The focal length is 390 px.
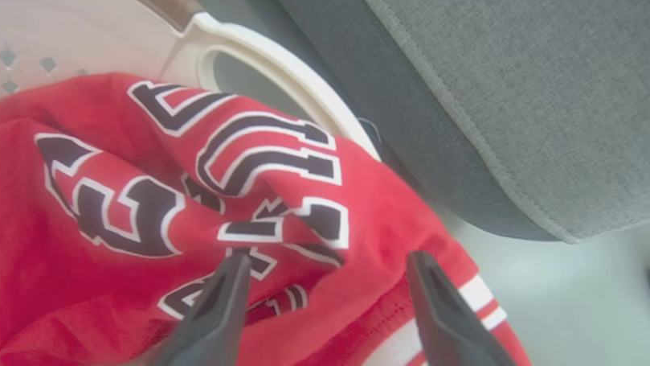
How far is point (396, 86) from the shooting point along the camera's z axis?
0.951 feet

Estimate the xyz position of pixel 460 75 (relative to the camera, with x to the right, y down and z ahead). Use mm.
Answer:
(86, -67, 253)

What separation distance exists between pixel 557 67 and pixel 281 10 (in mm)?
263

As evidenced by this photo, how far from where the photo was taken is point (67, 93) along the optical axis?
0.468 feet

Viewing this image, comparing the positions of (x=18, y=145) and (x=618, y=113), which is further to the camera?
(x=618, y=113)

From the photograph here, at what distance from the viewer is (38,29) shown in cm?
13.2

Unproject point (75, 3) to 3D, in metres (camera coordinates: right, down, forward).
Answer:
(-0.076, -0.055, 0.127)

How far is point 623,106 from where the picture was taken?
0.210 m

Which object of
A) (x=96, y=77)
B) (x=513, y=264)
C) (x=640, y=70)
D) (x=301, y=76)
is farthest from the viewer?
(x=513, y=264)

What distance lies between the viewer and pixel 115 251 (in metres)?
0.131

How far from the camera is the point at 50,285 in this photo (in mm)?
159

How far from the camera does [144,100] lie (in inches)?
4.90

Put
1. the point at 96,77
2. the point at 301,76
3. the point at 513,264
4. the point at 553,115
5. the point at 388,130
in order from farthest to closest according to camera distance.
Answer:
the point at 513,264, the point at 388,130, the point at 553,115, the point at 96,77, the point at 301,76

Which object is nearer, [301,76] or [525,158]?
[301,76]

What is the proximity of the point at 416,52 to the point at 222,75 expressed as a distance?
0.171m

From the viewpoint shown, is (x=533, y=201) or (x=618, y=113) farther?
(x=533, y=201)

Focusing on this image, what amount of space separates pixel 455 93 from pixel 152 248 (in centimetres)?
21.0

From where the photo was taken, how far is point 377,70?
296mm

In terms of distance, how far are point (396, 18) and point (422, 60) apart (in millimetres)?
31

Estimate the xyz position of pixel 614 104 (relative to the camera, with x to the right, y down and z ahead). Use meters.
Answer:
(0.159, -0.043, 0.212)

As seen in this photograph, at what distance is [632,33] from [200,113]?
214 mm

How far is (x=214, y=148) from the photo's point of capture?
108 millimetres

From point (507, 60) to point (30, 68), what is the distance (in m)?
0.232
